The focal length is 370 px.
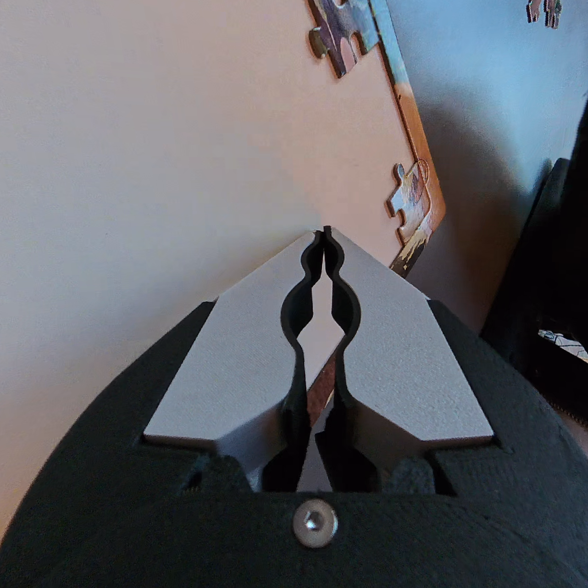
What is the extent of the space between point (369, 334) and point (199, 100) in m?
0.084

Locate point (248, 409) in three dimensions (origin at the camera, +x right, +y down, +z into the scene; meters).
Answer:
(-0.008, 0.021, 0.072)

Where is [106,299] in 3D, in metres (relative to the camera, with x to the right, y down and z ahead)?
(-0.049, 0.001, 0.104)

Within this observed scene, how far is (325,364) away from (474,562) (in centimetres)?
12.4

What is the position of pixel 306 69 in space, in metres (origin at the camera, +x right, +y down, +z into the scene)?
(0.005, -0.084, 0.132)

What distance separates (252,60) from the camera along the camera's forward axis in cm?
11.6

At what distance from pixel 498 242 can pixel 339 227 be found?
21.0 cm

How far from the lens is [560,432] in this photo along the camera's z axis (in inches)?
2.49

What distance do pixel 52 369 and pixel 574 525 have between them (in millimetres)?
111

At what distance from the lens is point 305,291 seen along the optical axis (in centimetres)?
10.5

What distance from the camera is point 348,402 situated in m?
0.075

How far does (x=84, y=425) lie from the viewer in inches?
2.87

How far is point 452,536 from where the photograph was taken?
0.163 feet

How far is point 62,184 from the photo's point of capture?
0.301ft

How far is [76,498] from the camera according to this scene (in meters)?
0.063

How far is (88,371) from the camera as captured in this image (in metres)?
0.105
